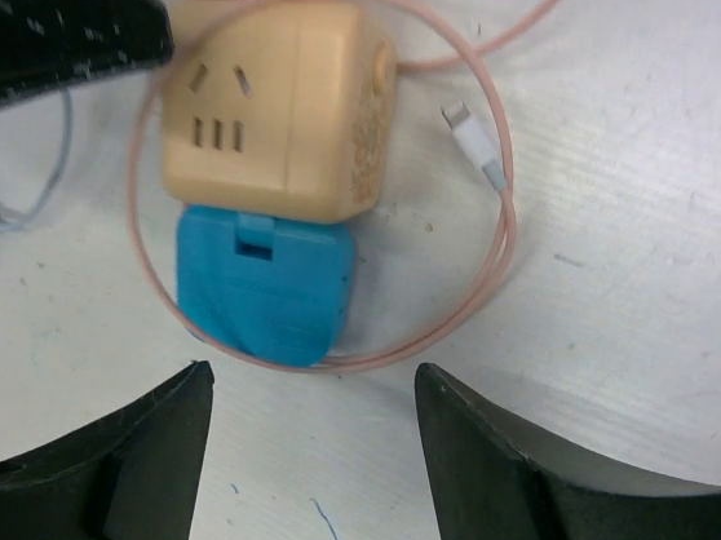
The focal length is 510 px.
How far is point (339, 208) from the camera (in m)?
0.14
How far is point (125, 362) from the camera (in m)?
0.24
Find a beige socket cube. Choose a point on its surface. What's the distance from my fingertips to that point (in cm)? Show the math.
Where the fingertips would meet: at (313, 375), depth ≈ 14.9 cm
Beige socket cube: at (277, 113), depth ≈ 13.4 cm
Ahead = object depth - fingertip depth = 13.4 - 14.9 = -1.5 cm
Right of the fingertips ≈ -0.9 cm
Down from the fingertips ≈ -7.1 cm
Distance = √(ahead² + right² + down²) = √((-1.5)² + (-0.9)² + (-7.1)²) = 7.3 cm
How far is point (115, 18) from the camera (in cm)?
10.3
